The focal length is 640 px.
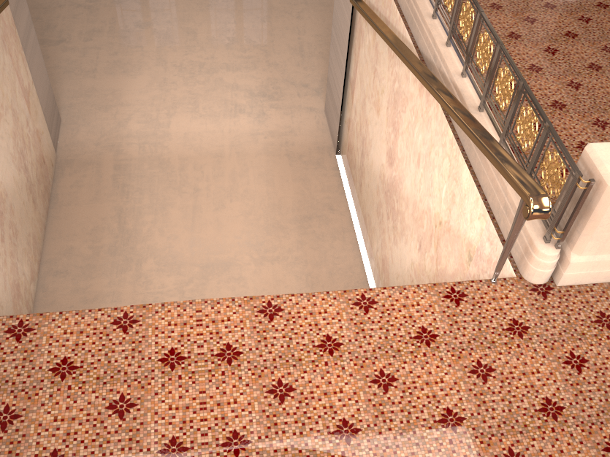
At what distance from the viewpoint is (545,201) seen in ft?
11.1

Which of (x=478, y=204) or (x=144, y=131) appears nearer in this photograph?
(x=478, y=204)

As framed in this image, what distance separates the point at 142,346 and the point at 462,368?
5.88 ft

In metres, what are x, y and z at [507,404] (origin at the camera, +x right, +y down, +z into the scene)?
(1.10, 0.95, 3.38)

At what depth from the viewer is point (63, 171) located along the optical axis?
29.4 feet

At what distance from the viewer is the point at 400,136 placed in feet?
21.2

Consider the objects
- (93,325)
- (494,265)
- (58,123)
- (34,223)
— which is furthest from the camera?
(58,123)

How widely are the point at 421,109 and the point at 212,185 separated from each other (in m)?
3.92

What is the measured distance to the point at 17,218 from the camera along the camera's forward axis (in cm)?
708

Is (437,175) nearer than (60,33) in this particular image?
Yes

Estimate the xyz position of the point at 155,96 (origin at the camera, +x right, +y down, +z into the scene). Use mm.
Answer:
(-2297, -2017, 10266)

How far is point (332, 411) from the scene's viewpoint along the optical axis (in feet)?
10.8

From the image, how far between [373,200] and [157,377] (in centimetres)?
472

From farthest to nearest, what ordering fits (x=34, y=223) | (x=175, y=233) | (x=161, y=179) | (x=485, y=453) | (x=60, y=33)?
(x=60, y=33)
(x=161, y=179)
(x=175, y=233)
(x=34, y=223)
(x=485, y=453)

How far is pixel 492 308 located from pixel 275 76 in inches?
306

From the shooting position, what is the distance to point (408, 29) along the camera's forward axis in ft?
20.0

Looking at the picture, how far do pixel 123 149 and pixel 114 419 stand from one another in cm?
667

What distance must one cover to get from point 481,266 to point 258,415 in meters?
2.11

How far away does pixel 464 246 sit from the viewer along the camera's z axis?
4.90 m

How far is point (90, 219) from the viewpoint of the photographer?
8345 mm

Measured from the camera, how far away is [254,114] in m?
10.1

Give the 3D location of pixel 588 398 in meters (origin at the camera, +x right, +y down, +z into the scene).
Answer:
(1.56, 0.94, 3.43)
